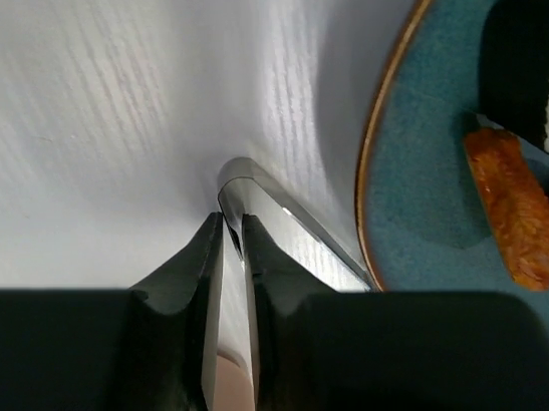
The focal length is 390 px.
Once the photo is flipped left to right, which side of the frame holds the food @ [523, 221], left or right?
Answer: Left
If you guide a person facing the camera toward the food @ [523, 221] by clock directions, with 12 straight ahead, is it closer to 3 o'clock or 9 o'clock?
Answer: 9 o'clock
